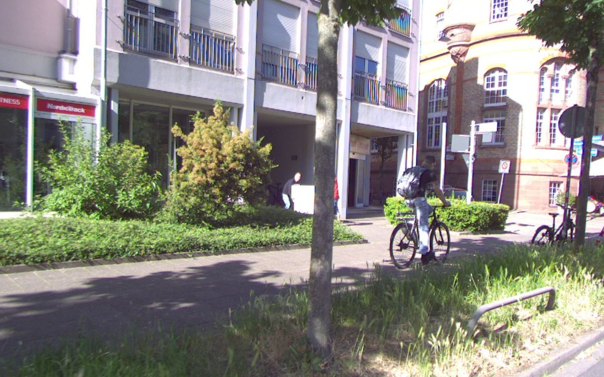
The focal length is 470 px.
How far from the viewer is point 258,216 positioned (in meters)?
9.20

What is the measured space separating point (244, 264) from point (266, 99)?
7.73m

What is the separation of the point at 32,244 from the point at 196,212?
2.79 metres

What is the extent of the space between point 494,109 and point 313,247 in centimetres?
2628

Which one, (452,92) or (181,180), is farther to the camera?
(452,92)

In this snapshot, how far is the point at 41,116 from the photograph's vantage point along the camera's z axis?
9.31m

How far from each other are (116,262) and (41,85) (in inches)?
258

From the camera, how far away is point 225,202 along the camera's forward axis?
9.16 meters

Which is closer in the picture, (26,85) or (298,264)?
(298,264)

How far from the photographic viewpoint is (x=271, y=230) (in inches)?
345

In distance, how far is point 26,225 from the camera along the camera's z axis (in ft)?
20.9

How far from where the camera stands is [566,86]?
30035 mm

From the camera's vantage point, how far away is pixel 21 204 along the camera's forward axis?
25.5ft

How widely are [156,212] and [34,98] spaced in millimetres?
3639

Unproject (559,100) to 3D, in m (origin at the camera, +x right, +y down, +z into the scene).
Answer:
(16.10, -5.30, 30.14)

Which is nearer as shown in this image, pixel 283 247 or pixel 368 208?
pixel 283 247

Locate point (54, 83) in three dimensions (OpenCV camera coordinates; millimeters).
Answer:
(-6003, -2450, 11086)

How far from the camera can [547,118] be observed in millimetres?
29938

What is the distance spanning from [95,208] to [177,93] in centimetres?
444

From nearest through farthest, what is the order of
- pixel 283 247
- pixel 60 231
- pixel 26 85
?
pixel 60 231, pixel 283 247, pixel 26 85

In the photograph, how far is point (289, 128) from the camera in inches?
707

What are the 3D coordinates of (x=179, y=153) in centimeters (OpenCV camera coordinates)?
(-205, -57, 775)

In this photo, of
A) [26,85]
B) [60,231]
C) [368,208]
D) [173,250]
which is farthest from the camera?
[368,208]
